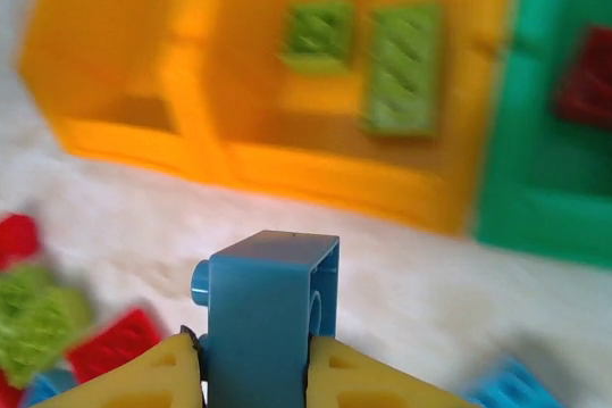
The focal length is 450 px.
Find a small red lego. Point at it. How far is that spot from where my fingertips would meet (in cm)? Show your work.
Where the fingertips would meet: at (256, 364), depth ≈ 9.3 cm
Small red lego: at (587, 93), depth ≈ 16.8 cm
Forward = object depth - fingertip depth = 16.8 - 9.3 = 7.5 cm
Right of the fingertips ≈ 12.7 cm
Down from the fingertips ≈ -7.4 cm
Straight-line distance = sqrt(forward^2 + right^2 + down^2) = sqrt(7.5^2 + 12.7^2 + (-7.4)^2) = 16.5 cm
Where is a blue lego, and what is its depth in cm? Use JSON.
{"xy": [267, 290], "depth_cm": 8.2}
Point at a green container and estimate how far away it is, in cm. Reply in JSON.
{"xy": [554, 201], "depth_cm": 14.5}
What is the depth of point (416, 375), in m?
0.20
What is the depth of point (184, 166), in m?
0.23
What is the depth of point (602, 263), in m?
0.15
